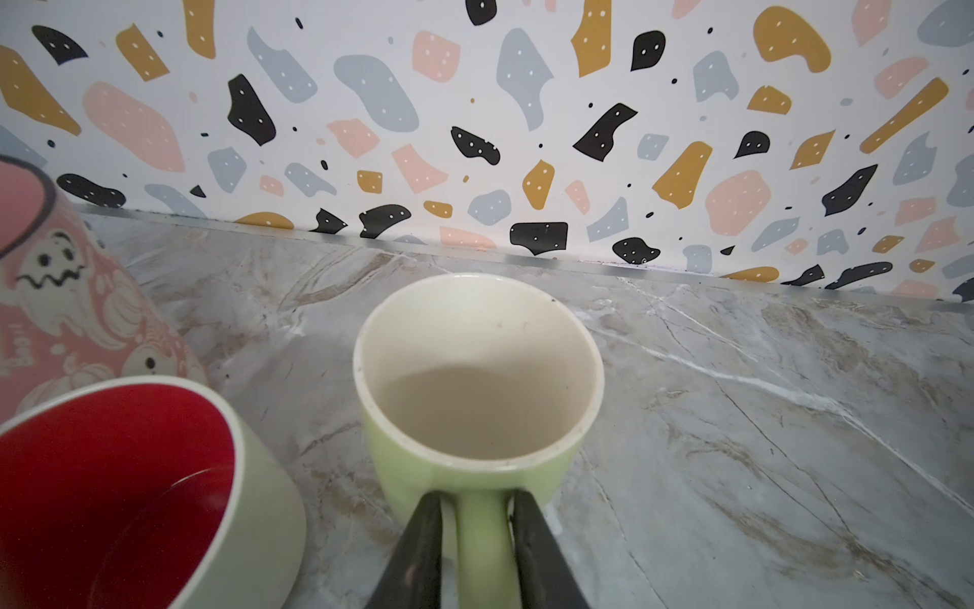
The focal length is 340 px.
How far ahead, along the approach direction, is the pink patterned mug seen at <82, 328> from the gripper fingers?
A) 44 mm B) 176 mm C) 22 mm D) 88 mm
A
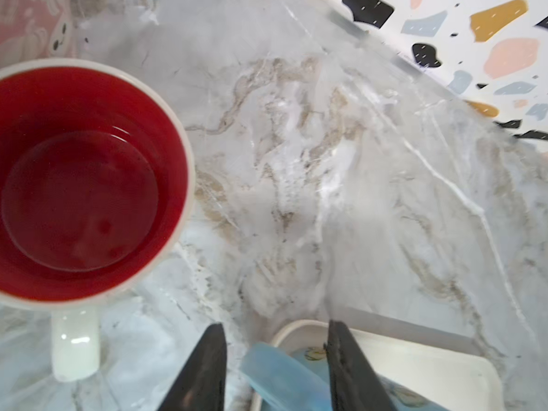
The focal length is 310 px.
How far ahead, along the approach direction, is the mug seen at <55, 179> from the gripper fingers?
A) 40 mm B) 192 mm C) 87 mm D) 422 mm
C
